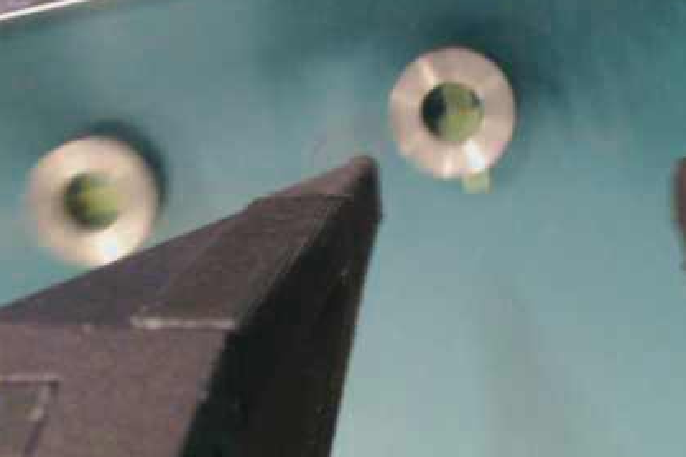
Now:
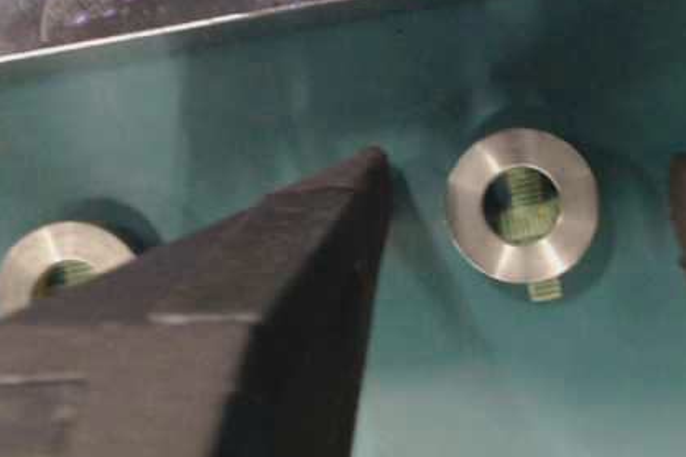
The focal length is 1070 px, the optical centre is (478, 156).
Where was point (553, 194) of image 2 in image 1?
[477, 102]
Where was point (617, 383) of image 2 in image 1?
[538, 251]
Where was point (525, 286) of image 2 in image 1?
[459, 181]
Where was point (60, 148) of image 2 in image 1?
[77, 79]
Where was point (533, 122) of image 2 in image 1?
[460, 42]
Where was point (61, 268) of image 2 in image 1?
[83, 177]
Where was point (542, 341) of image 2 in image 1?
[475, 219]
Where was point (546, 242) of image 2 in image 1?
[474, 141]
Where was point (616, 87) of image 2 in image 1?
[527, 11]
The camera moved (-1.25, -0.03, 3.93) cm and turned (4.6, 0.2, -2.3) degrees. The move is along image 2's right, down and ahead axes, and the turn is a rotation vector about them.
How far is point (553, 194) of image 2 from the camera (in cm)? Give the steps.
In image 1: (477, 102)
Lens distortion: small
Corrected for the turn = (477, 102) rotated by (-4.6, -0.2, 2.3) degrees = (474, 188)
Parallax in x = 474 - 553 = -79 px
Pixels from centre = 474 - 478 = -4 px
Depth = (focal length · move right - pixels from centre · move ahead) / parallax = (1070 · (-1.25) - (-4) · 3.93) / (-79) = (-1337.5 - (-15.72)) / (-79) = -1321.78 / (-79) = 16.7 cm
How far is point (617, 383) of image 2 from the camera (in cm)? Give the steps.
In image 1: (538, 251)
Lens distortion: small
Corrected for the turn = (538, 251) rotated by (-4.6, -0.2, 2.3) degrees = (529, 341)
Parallax in x = 529 - 617 = -88 px
Pixels from centre = 529 - 478 = 51 px
Depth = (focal length · move right - pixels from centre · move ahead) / parallax = (1070 · (-1.25) - 51 · 3.93) / (-88) = (-1337.5 - 200.43) / (-88) = -1537.93 / (-88) = 17.5 cm
